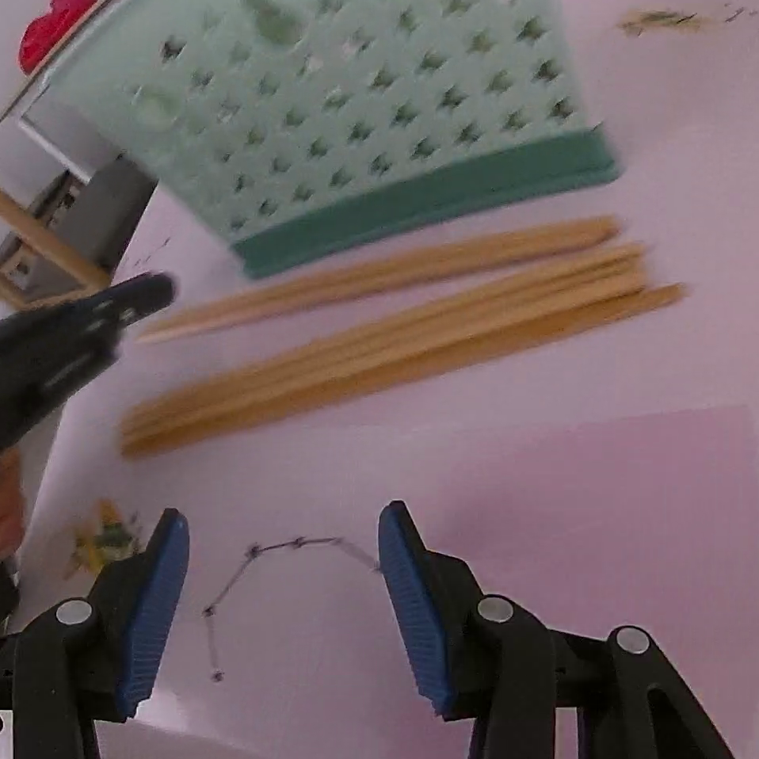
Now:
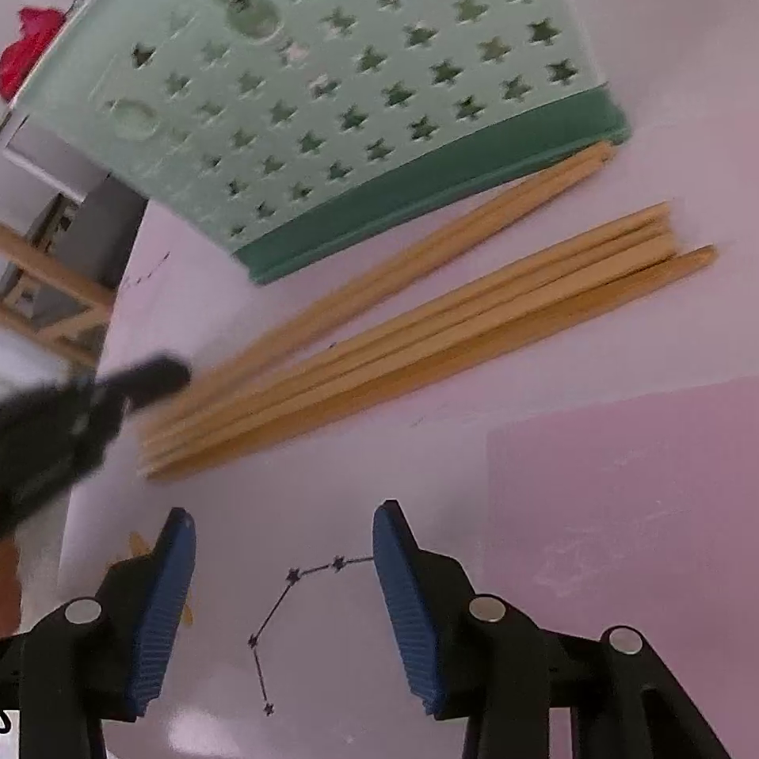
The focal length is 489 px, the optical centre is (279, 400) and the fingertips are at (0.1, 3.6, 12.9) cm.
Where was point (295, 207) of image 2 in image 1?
[294, 209]
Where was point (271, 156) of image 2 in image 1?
[279, 158]
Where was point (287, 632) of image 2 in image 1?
[244, 606]
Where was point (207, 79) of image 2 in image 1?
[229, 79]
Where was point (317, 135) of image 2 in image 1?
[324, 144]
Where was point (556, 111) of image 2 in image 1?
[549, 146]
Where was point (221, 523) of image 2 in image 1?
[193, 500]
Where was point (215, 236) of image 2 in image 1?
[216, 228]
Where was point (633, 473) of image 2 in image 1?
[580, 486]
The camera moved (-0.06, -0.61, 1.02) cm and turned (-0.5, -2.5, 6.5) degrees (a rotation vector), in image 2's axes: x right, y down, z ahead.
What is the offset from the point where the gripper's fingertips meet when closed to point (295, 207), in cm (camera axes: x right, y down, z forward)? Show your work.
Same point in image 1: (294, 209)
Lens distortion: small
Without the rotation = (294, 209) rotated by (0.5, 2.5, -6.5) degrees = (293, 202)
Shift in y = 202 - 207 = -5 px, too small to triangulate
Depth ~ 18.8 cm
Right of the camera ~ 0.7 cm
Down from the camera ~ -7.8 cm
From the fingertips = (right, down, depth) - fingertips = (0.7, -7.8, 18.8) - (0.1, 3.6, 12.9) = (0.6, -11.4, 5.9) cm
Between the fingers? no
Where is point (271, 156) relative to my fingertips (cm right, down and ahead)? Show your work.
Same point in image 1: (279, 158)
Lens distortion: too large to triangulate
Depth ~ 16.6 cm
Right of the camera ~ -0.3 cm
Down from the camera ~ -9.1 cm
From the fingertips = (right, down, depth) - fingertips = (-0.3, -9.1, 16.6) - (0.1, 3.6, 12.9) = (-0.4, -12.7, 3.7) cm
Between the fingers? no
